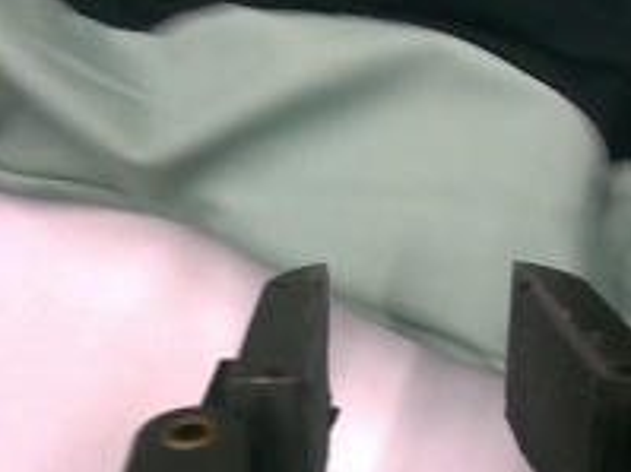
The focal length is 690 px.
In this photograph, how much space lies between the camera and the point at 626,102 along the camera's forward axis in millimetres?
190

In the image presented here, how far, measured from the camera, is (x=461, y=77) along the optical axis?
17.9 cm

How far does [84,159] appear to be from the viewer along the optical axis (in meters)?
0.183

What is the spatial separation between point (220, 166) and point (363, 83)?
0.139 ft

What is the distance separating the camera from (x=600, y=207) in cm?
17.8

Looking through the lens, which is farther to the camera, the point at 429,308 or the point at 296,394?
the point at 429,308

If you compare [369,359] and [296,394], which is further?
[369,359]

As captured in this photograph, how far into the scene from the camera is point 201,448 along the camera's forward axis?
2.67 inches

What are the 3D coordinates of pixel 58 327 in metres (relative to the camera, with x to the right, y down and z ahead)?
(-0.064, 0.023, 0.175)

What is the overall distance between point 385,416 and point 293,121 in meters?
0.079

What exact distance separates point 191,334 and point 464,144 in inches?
3.33

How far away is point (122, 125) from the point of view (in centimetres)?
18.0

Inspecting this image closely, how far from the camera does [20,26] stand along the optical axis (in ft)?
0.599

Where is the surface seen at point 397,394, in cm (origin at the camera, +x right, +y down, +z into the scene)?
(2.1, 4.0, 17.0)

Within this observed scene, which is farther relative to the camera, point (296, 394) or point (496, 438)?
point (496, 438)

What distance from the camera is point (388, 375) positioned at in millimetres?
171

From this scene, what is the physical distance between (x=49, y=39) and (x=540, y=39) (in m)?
0.133

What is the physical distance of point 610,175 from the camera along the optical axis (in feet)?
0.598

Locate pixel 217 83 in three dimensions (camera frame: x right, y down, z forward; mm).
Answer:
(-25, -40, 184)

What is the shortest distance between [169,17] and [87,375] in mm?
100

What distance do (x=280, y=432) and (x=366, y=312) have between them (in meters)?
0.100
